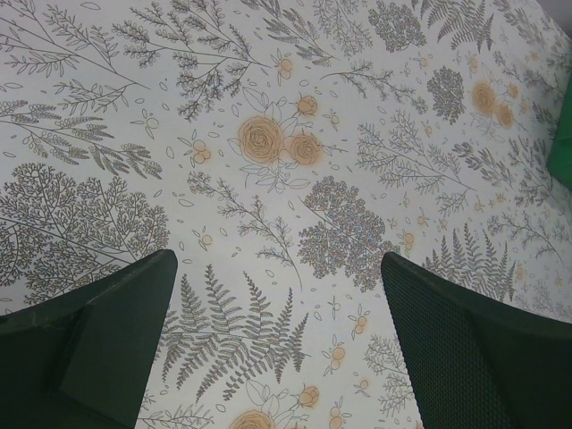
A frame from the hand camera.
am I lined up on the table cover located at x=284, y=142 to within 0.04 meters
True or false? false
How far forward until the jaws are level with the table cover located at x=284, y=142? Roughly is fine. 0.16 meters
